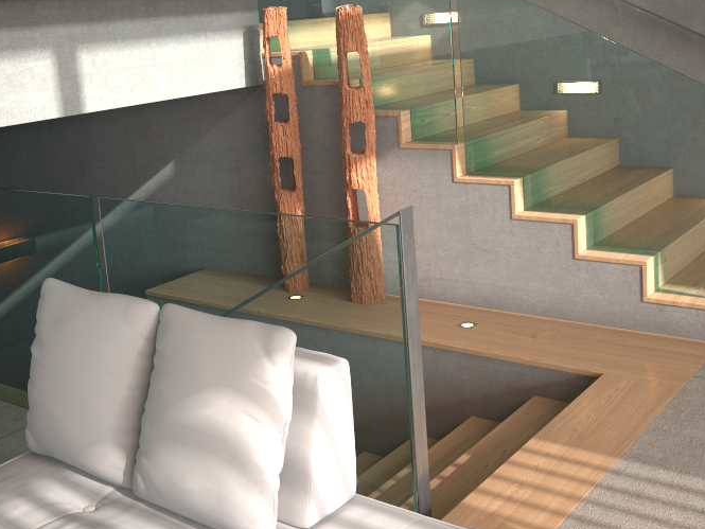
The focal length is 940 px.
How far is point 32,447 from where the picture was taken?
107 inches

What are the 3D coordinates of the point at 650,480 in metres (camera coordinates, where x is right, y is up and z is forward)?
(0.97, -0.70, 3.21)

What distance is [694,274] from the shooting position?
4396 millimetres

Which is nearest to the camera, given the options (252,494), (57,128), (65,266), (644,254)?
(252,494)

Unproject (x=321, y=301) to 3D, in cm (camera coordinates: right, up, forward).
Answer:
(-10, -11, 292)

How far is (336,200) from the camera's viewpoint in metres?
5.40

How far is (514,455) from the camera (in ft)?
11.2

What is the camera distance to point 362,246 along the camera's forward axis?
277cm

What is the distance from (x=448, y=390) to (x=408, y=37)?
184cm

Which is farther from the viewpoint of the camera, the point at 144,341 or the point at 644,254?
the point at 644,254

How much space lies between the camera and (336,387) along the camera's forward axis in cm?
233

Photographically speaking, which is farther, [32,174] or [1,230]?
[32,174]

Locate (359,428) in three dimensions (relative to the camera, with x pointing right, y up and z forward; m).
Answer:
(0.02, -0.50, 2.96)

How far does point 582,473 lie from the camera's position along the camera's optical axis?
129 inches

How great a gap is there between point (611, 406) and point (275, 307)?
150 centimetres

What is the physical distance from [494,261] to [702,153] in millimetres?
1162

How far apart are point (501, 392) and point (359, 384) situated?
1.65m

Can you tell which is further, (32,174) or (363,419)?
(32,174)

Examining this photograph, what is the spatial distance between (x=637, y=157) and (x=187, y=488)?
291 centimetres

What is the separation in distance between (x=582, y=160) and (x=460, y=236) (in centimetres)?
77

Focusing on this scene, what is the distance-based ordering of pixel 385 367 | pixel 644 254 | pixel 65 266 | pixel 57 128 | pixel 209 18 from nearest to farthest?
pixel 385 367
pixel 65 266
pixel 644 254
pixel 209 18
pixel 57 128

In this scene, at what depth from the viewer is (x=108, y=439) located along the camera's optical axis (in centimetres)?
250

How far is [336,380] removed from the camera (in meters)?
2.33
